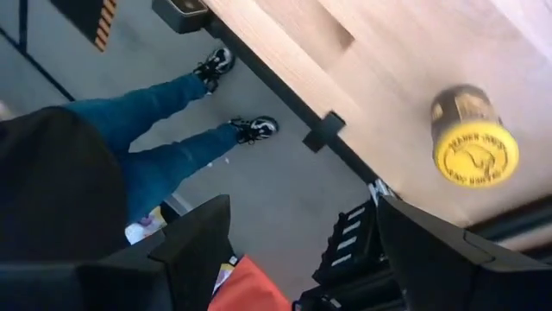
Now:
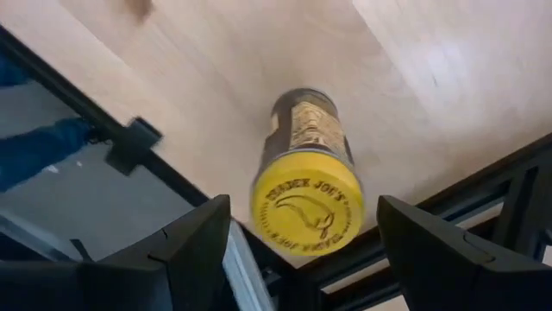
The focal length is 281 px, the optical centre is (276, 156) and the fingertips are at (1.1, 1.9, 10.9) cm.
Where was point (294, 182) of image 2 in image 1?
[468, 137]
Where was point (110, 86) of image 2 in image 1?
[316, 91]
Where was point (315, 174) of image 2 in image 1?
[483, 131]
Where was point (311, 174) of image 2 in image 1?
[480, 130]
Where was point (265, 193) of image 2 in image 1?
[447, 144]
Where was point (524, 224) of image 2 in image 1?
out of view
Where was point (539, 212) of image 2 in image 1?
out of view
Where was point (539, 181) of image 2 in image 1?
out of view
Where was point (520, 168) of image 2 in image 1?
out of view
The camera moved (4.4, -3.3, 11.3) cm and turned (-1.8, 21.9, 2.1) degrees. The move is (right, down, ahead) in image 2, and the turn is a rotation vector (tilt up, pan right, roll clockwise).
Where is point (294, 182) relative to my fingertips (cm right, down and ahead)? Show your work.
Same point in image 1: (468, 137)
Lens distortion: small
Corrected for the turn = (468, 137) rotated by (1.8, -21.9, -2.1) degrees = (338, 127)
Disparity in y = 127 - 182 = -55 px
Pixels from centre = 127 - 156 = -29 px
Depth = (focal length · move down - pixels from centre · move ahead) / disparity = (281 · (-3.3) - (-29) · 11.3) / (-55) = (-927.3 - (-327.7)) / (-55) = -599.6 / (-55) = 10.9 cm
Right of the camera = (x - centre x) · depth / focal length = (294 - 276) · 10.9 / 281 = 0.7 cm
Down from the camera = (y - centre y) · depth / focal length = (182 - 156) · 10.9 / 281 = 1.0 cm
From the fingertips = (right, down, depth) - fingertips = (0.7, 1.0, 10.9) - (1.1, 1.9, 10.9) = (-0.4, -0.9, 0.0) cm
Would the fingertips close on that exact spot? yes
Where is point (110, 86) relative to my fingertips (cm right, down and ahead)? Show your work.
Same point in image 1: (316, 91)
Lens distortion: small
Corrected for the turn = (316, 91) rotated by (1.8, -21.9, -2.1) degrees = (204, 81)
Disparity in x = 204 - 110 = 94 px
Pixels from centre = 204 - 276 = -72 px
Depth = (focal length · move right - pixels from centre · move ahead) / disparity = (281 · 4.4 - (-72) · 11.3) / 94 = (1236.4 - (-813.6)) / 94 = 2050 / 94 = 21.8 cm
Right of the camera = (x - centre x) · depth / focal length = (110 - 276) · 21.8 / 281 = -12.9 cm
Down from the camera = (y - centre y) · depth / focal length = (86 - 156) · 21.8 / 281 = -5.4 cm
From the fingertips = (right, down, depth) - fingertips = (-12.9, -5.4, 21.8) - (1.1, 1.9, 10.9) = (-14.0, -7.3, 10.9) cm
Would the fingertips close on that exact spot? no
